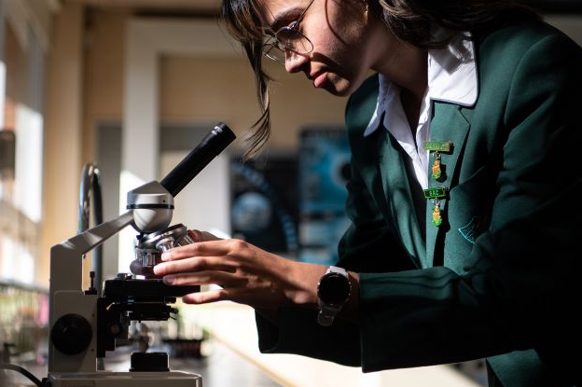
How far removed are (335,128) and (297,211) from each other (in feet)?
2.23

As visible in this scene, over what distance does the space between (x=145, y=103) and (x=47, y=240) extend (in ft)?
3.91

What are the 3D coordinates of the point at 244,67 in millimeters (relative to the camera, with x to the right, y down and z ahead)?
(-349, -951, 6790)

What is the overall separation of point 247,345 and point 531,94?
18.0ft

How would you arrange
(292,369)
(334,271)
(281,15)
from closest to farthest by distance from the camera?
(334,271), (281,15), (292,369)

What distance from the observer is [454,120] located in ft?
4.07

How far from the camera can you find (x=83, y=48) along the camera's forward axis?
659 centimetres

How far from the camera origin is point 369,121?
4.96ft

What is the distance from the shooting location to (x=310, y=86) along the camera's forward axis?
21.8 ft

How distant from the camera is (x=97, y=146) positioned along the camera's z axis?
21.7ft

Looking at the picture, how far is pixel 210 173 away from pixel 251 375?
454cm

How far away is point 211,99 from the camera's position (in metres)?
6.70

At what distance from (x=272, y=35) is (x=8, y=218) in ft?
12.7

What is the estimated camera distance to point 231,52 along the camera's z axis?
6.65 meters

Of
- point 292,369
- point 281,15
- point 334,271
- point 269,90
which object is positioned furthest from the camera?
point 292,369

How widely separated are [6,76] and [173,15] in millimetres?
2224

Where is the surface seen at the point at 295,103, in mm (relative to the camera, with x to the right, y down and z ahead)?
(31, -664, 6681)

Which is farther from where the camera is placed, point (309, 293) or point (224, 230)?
point (224, 230)

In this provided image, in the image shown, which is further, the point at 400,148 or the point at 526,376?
the point at 400,148

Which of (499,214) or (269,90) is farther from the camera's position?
(269,90)

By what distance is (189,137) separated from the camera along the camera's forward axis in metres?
6.64

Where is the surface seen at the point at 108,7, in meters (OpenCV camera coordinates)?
(-1.35, -1.37, 6.64)

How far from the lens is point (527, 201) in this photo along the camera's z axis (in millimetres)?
1070
